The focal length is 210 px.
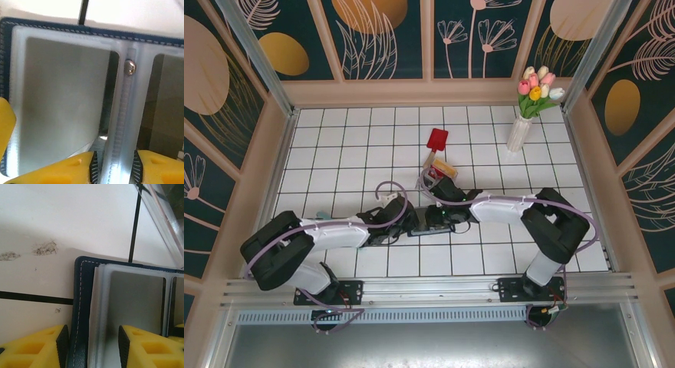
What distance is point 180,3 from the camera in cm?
8.4

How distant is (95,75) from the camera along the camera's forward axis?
0.352 ft

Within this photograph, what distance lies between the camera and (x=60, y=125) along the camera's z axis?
0.125 metres

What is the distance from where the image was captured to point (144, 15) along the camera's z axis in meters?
0.092

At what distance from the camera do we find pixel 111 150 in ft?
0.357

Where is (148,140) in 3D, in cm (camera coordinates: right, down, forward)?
(2.7, 2.3, 9.8)

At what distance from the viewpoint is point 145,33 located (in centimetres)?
9.3

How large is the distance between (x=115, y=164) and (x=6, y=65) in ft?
0.287

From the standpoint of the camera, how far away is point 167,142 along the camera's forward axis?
9.3cm

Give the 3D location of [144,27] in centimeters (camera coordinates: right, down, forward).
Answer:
(2.4, -3.0, 9.3)

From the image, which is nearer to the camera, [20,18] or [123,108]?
[123,108]

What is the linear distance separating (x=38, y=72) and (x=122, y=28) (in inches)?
2.20

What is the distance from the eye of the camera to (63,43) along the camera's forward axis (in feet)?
0.371

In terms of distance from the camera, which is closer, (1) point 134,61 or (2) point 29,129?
(1) point 134,61

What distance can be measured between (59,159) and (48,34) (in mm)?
74

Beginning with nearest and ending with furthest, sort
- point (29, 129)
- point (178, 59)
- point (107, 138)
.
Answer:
point (178, 59), point (107, 138), point (29, 129)

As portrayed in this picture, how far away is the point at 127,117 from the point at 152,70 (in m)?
0.026

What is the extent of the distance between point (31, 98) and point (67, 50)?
1.59 inches

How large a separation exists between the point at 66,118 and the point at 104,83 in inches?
1.29

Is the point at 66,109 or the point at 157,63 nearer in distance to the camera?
the point at 157,63

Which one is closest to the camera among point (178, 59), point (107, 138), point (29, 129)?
point (178, 59)

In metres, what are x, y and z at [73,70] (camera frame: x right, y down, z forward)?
(-0.010, -0.012, 0.113)

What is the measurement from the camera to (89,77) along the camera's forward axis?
109 mm
